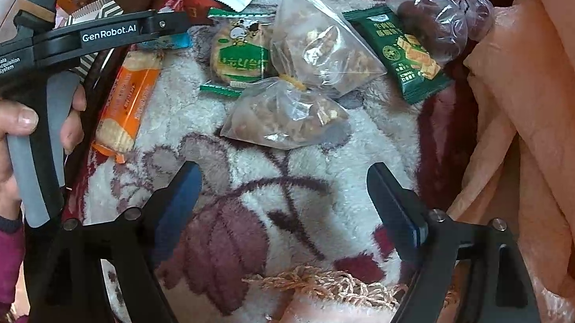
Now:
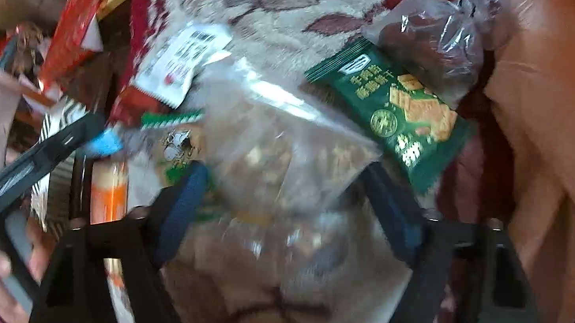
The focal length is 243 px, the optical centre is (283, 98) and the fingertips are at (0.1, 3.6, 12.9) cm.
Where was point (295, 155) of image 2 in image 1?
[337, 44]
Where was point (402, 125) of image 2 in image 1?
[402, 59]
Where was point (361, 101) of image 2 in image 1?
[378, 37]
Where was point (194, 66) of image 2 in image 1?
out of view
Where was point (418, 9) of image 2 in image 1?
out of view
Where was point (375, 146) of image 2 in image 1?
[382, 66]
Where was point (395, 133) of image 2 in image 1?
[397, 61]
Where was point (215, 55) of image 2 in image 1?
out of view
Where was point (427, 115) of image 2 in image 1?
[420, 60]
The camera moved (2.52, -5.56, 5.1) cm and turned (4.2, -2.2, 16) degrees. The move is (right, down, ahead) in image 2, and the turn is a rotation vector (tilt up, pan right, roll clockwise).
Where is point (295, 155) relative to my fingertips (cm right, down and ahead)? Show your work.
Same point in image 1: (337, 44)
Lens distortion: small
Corrected for the turn = (337, 44) rotated by (-4.2, 2.2, -16) degrees = (331, 48)
Parallax in y = 48 − 155 = -107 px
Pixels from centre = 48 − 98 = -50 px
Depth = (focal length × move down − pixels from centre × move ahead) / parallax = (243 × (-5.56) − (-50) × 5.1) / (-107) = (-1351.08 − (-255)) / (-107) = -1096.08 / (-107) = 10.2 cm
Right of the camera = (x − centre x) × depth / focal length = (295 − 283) × 10.2 / 243 = 0.5 cm
Down from the camera = (y − centre y) × depth / focal length = (155 − 98) × 10.2 / 243 = 2.4 cm
From the fingertips = (right, down, depth) − fingertips = (0.5, 2.4, 10.2) − (0.1, 3.6, 12.9) = (0.4, -1.2, -2.7) cm
Would the fingertips close on that exact spot? maybe
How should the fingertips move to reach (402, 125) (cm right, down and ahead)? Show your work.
Same point in image 1: (402, 59)
Lens distortion: too large to triangulate
Estimated depth ≈ 11.2 cm
Right of the camera ≈ 6.0 cm
Down from the camera ≈ 1.4 cm
From the fingertips = (right, down, depth) − fingertips = (6.0, 1.4, 11.2) − (0.1, 3.6, 12.9) = (5.9, -2.2, -1.7) cm
Would the fingertips close on that exact spot? no
